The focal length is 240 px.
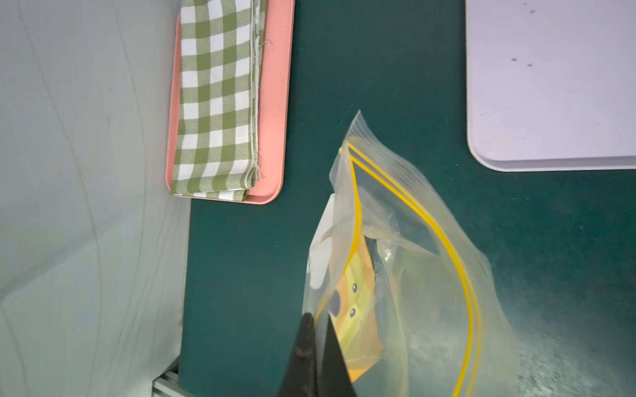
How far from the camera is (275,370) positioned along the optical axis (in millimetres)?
333

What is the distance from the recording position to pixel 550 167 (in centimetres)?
23.1

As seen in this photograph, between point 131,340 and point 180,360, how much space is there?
79mm

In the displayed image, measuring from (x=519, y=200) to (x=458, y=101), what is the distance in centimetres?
11.2

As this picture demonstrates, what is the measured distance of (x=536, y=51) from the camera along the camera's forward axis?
0.782 ft

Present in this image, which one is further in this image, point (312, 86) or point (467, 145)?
point (312, 86)

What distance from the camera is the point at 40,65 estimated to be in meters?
0.260

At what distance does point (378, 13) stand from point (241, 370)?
48.6 centimetres

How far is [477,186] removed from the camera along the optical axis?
0.836 feet

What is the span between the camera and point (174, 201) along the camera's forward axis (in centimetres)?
41.2

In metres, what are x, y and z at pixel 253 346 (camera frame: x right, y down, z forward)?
(-0.091, 0.195, 0.346)

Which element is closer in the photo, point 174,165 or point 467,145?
point 467,145

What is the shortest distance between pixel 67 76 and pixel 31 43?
0.036 meters

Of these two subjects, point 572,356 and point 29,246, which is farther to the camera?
point 29,246

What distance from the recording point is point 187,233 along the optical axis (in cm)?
40.7

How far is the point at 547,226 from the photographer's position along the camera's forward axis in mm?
235

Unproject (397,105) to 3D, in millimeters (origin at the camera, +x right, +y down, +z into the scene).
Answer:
(93, -102, 285)
